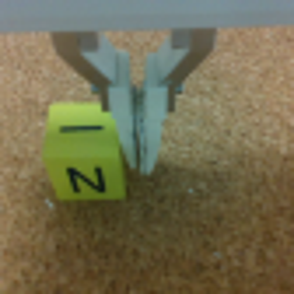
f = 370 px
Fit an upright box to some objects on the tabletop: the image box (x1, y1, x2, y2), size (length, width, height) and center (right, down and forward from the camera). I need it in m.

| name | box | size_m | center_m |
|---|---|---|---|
| yellow letter block | [42, 102, 126, 200] | [0.076, 0.034, 0.039] | [-0.033, -0.013, 0.195] |

